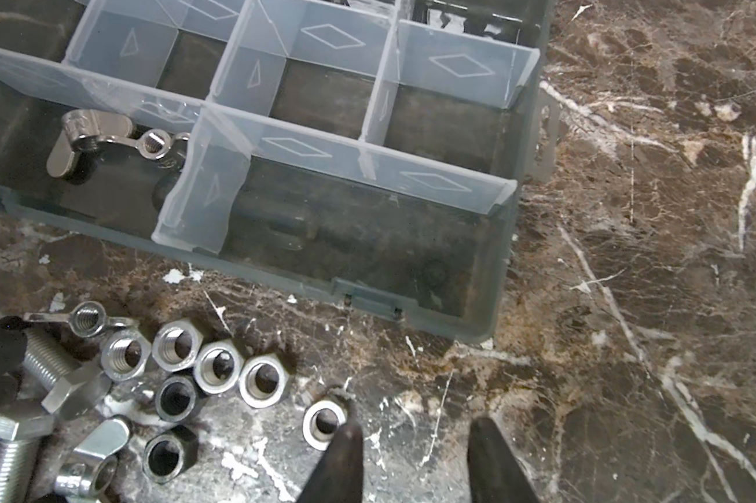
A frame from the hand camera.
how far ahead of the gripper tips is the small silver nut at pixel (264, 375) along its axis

Approx. 8.9 cm

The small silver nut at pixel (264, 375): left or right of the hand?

Left

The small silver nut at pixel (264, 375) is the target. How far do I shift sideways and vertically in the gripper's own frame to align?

7.9 cm to the left, 7.5 cm down

